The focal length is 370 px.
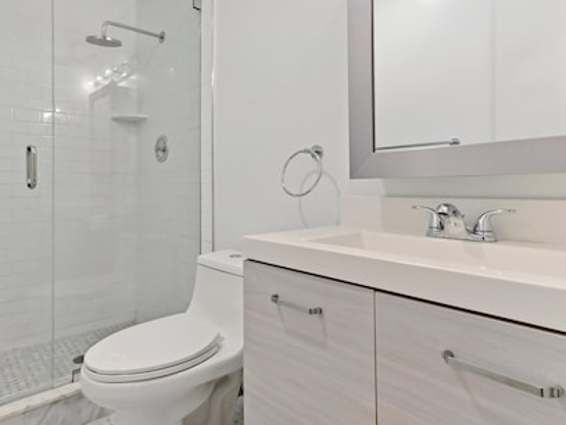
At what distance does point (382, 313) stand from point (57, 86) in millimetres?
2066

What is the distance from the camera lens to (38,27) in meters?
1.86

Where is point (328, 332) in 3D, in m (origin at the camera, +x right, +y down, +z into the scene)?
(0.08, 0.24, 0.79)

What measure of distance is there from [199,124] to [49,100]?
2.84 ft

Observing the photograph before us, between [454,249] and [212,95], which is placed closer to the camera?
[454,249]

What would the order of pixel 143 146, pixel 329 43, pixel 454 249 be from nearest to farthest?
pixel 454 249 → pixel 329 43 → pixel 143 146

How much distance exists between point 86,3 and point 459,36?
78.7 inches

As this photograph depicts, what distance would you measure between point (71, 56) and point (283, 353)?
79.1 inches

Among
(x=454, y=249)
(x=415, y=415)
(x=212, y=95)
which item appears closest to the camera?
(x=415, y=415)

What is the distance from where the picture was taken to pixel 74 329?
1.97 metres

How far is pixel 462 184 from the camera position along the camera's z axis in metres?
1.11

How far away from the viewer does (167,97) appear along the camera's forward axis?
2139 millimetres

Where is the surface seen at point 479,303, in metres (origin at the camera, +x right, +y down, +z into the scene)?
(0.27, 0.13, 0.60)

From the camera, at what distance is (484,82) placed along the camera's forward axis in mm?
1049

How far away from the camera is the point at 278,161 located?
1.57 m

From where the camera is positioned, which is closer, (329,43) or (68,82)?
(329,43)

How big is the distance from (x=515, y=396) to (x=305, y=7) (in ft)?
4.46

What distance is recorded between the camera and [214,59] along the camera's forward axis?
1.87 metres

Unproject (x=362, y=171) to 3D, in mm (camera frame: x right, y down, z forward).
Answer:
(238, -131, 1224)

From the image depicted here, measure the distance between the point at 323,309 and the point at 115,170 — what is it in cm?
183

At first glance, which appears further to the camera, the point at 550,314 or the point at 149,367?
the point at 149,367

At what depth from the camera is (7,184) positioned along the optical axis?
1.80 metres

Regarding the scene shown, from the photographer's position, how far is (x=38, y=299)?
6.19 ft
